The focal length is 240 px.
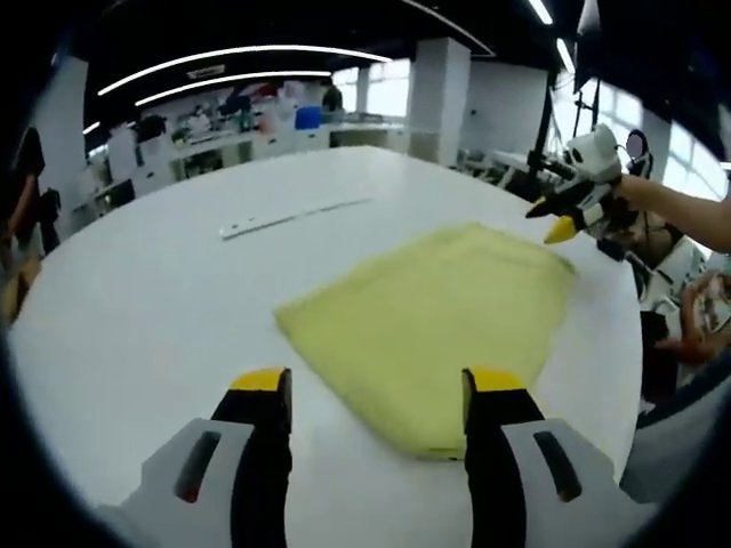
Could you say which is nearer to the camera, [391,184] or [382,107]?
[391,184]

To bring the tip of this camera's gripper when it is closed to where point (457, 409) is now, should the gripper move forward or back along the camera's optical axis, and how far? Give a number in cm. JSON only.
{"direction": "forward", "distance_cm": 2.4}

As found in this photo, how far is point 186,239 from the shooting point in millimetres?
319

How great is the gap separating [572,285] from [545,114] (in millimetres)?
686

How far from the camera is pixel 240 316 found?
0.687 feet

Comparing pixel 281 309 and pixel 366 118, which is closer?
pixel 281 309

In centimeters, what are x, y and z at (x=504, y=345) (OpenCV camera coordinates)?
(12.1, 7.3, 19.9)

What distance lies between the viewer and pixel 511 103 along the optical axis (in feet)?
10.42

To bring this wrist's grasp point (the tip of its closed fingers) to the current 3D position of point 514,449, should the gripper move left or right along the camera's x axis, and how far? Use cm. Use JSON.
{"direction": "right", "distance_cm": 4.3}

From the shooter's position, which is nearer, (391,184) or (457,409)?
(457,409)

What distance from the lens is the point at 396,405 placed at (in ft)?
0.49

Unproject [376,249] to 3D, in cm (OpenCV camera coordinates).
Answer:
(0.0, -2.4, 32.1)

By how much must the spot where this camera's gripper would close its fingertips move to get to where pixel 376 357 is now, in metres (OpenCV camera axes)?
(0.003, 0.020, 0.057)

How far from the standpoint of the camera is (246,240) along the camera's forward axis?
32.3 centimetres

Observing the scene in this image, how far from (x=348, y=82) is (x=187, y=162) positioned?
4236 mm

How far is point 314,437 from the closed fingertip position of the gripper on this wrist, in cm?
7.5

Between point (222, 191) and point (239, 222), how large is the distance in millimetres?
238

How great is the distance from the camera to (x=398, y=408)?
14.9 cm

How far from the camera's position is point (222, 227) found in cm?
35.2

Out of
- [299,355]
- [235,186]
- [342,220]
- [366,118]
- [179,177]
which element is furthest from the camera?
[366,118]

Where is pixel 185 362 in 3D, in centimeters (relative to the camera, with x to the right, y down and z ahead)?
(-17.2, 8.5, 15.6)

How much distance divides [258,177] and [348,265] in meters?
0.49

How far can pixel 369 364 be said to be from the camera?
0.18 m

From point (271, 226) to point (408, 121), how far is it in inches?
179.45

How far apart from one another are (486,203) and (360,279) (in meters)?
0.41

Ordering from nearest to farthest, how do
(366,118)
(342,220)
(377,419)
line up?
(377,419), (342,220), (366,118)

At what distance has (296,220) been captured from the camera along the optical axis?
1.242 ft
